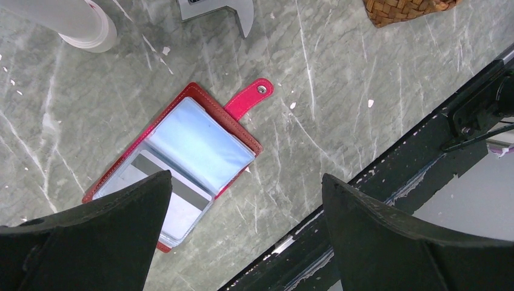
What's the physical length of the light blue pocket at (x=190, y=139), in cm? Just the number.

9.3

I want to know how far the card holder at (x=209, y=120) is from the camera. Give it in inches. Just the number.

9.9

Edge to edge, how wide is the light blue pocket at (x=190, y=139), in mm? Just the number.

58

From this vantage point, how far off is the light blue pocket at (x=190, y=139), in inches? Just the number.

10.1

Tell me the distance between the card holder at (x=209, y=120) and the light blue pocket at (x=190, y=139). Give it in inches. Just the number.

1.0

